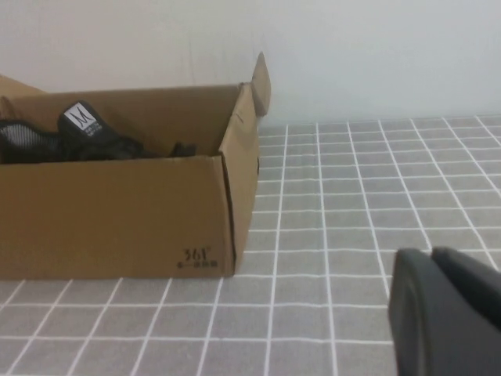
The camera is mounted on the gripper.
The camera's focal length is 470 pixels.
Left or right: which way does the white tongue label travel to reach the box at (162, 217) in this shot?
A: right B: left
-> A
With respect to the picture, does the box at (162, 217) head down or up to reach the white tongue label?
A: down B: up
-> B
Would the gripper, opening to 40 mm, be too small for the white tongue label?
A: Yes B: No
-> B
